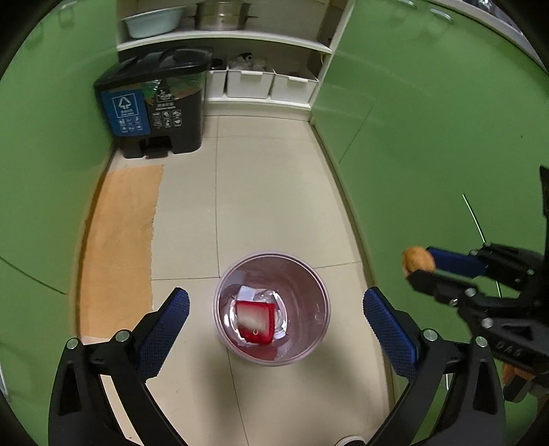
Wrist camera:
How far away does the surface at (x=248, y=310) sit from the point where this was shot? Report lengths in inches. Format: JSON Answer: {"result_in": 18.2}
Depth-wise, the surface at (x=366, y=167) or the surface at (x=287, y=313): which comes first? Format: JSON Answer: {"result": "surface at (x=287, y=313)"}
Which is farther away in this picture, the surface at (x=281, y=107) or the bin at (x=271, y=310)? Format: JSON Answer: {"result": "surface at (x=281, y=107)"}
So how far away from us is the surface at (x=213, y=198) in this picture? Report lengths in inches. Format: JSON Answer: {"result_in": 26.3}
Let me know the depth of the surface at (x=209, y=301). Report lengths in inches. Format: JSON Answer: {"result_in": 20.5}
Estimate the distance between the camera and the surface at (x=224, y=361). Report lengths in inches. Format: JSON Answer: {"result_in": 17.8}
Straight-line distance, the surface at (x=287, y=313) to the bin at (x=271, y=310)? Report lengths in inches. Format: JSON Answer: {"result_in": 1.6}
